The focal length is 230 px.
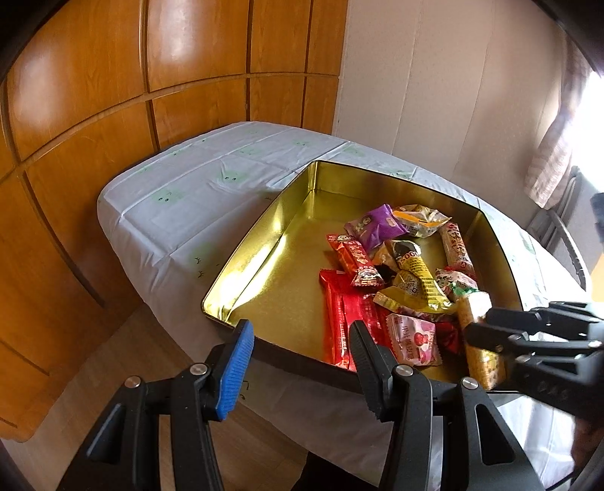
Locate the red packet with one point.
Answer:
[347, 317]

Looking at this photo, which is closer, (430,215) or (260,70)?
(430,215)

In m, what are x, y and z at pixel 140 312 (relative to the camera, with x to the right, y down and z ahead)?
(-0.624, 0.191, 0.742)

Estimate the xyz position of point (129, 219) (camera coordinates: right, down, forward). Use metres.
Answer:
(-0.262, -0.068, 0.282)

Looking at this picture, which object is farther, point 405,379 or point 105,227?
point 105,227

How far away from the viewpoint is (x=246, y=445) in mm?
517

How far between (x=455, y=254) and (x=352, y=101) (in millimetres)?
1337

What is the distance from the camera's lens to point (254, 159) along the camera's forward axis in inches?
16.57

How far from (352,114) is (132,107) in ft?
4.059

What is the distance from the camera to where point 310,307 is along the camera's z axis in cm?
20.8

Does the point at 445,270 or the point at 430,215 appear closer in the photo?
the point at 445,270

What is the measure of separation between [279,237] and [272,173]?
16.9cm

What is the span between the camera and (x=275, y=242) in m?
0.260

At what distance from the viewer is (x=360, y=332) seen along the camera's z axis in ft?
0.326

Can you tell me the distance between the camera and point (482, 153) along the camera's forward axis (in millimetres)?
868

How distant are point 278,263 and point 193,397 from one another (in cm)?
18.8

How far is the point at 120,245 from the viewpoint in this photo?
27.3 centimetres

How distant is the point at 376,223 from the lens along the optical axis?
240 mm
